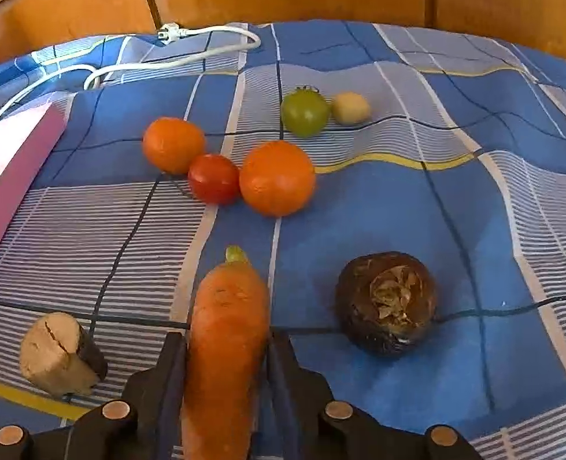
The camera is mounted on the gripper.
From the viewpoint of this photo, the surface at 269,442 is 0.107 meters away.
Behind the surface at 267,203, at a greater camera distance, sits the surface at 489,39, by 0.210 meters.
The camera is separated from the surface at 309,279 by 0.156 meters.
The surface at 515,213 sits 0.169 meters from the camera.
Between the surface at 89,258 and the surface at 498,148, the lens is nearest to the surface at 89,258.
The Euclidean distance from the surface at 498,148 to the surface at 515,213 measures 0.055 meters.
